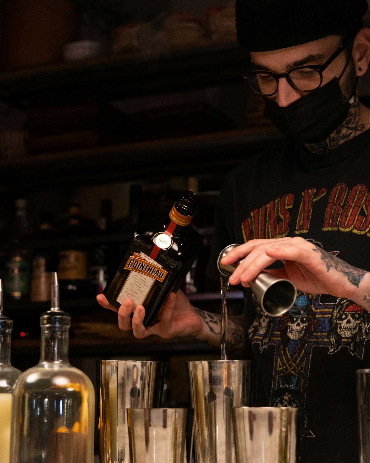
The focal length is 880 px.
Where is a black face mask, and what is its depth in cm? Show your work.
Position in the image: (310, 114)
Edge pixels: (275, 124), (349, 102)
Span in the image = sqrt((349 - 275)**2 + (124 - 102)**2) = 77 px
Physical span ~ 13.1 cm
Depth = focal length * physical span / span in the image = 880 * 13.1 / 77 = 149.7 cm
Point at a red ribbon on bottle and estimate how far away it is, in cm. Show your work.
Position in the image: (165, 232)
Edge pixels: (151, 258), (174, 222)
Span in the image = sqrt((174 - 151)**2 + (258 - 222)**2) = 43 px
Physical span ~ 6.5 cm
Depth = focal length * physical span / span in the image = 880 * 6.5 / 43 = 133.0 cm
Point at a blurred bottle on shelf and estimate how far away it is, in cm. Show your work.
Position in the image: (18, 256)
Edge pixels: (15, 299), (21, 198)
Span in the image = sqrt((21 - 15)**2 + (299 - 198)**2) = 101 px
Physical span ~ 28.4 cm
Depth = focal length * physical span / span in the image = 880 * 28.4 / 101 = 247.4 cm
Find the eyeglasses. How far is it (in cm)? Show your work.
Position in the image: (293, 75)
Edge pixels: (250, 87), (349, 60)
Span in the image = sqrt((349 - 250)**2 + (87 - 60)**2) = 103 px
Physical span ~ 17.2 cm
Depth = focal length * physical span / span in the image = 880 * 17.2 / 103 = 147.0 cm
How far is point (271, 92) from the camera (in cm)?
150.5
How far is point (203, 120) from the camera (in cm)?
230.8
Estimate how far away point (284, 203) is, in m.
1.572
